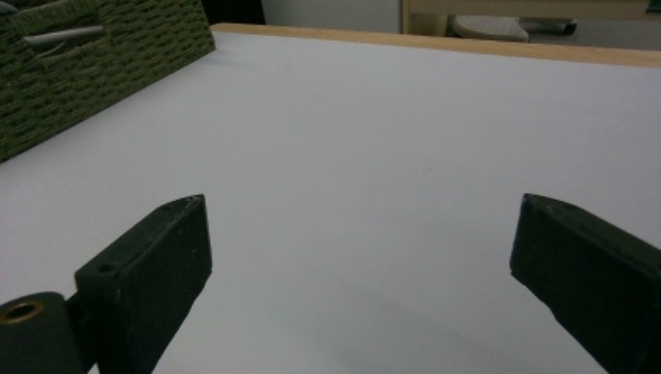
1. I'm trying to figure out if the spot at [541, 21] or the spot at [398, 89] is closer to the camera. Which?
Options: the spot at [541, 21] | the spot at [398, 89]
the spot at [398, 89]
2. Between the spot at [571, 145] and the spot at [44, 78], which is at greater depth?
Options: the spot at [44, 78] | the spot at [571, 145]
the spot at [44, 78]
3. Depth reading at the spot at [488, 187]?
Options: 9.2 centimetres | 14.7 centimetres | 23.3 centimetres | 37.0 centimetres
23.3 centimetres
4. how far is it the spot at [488, 187] to the spot at [524, 250]
Options: 15.1 centimetres | 9.5 centimetres
15.1 centimetres
5. distance from camera to the spot at [652, 151]?
Options: 51.3 centimetres | 11.0 centimetres | 5.1 centimetres | 23.7 centimetres
23.7 centimetres
6. From the camera, how far is the spot at [524, 250]?
Options: 5.7 centimetres | 9.4 centimetres
9.4 centimetres
7. Say how far the spot at [652, 151] is from the spot at [398, 89].
Options: 20.8 centimetres | 9.7 centimetres
20.8 centimetres
